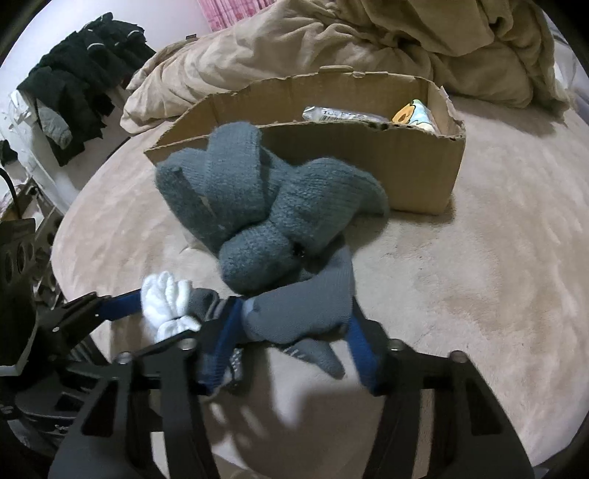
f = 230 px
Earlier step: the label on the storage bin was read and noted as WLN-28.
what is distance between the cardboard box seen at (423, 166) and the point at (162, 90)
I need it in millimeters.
632

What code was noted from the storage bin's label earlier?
The code noted from the bin's label was WLN-28.

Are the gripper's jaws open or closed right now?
Open, with jaws spread apart

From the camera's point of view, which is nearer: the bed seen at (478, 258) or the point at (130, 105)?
bed seen at (478, 258)

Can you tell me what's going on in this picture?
A black gripper with blue-lined jaws is reaching toward a bundle of grey and grey-blue fabric items, with an open-topped brown container holding a few things just behind them.

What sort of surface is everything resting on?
Things are resting on a soft-looking beige surface, like a bed, with a rumpled blanket at the back.

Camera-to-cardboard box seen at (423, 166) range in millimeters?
109

